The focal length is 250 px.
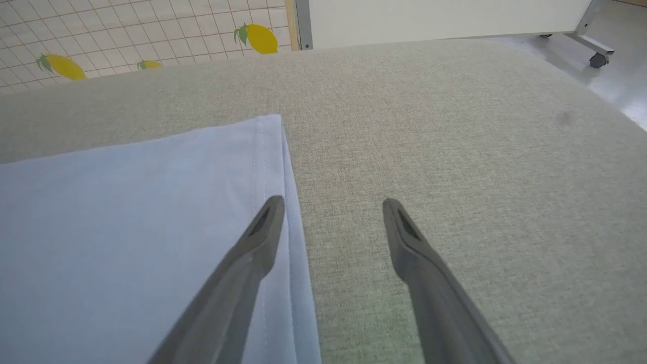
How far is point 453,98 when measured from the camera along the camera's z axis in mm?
212

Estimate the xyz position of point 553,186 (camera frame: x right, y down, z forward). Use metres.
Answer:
(0.143, 0.003, 0.151)

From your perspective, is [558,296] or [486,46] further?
[486,46]

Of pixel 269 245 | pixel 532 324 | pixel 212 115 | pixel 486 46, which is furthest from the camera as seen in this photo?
pixel 486 46

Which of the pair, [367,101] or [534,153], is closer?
[534,153]

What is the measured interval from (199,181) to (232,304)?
0.112 meters

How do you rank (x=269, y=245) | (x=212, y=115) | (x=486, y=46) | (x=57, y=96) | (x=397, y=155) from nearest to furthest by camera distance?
(x=269, y=245) < (x=397, y=155) < (x=212, y=115) < (x=57, y=96) < (x=486, y=46)

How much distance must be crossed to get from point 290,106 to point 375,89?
0.078m

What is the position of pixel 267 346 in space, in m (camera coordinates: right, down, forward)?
(-0.023, 0.067, 0.101)

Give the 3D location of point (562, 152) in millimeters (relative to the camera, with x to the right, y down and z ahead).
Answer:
(168, -21, 171)

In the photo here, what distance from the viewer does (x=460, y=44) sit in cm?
30.1

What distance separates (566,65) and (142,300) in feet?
4.826

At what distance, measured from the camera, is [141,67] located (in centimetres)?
74.0

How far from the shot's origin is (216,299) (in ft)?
0.198

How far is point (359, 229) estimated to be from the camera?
0.433ft

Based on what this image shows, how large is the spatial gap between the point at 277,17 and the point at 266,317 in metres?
0.793

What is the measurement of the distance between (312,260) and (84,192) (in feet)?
0.501

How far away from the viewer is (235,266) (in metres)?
0.070

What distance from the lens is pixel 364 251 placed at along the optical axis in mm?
125

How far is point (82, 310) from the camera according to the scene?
11.0cm

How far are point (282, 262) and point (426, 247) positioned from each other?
0.229 feet

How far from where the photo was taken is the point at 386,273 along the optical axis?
0.118 meters

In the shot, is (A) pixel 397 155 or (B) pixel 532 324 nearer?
(B) pixel 532 324
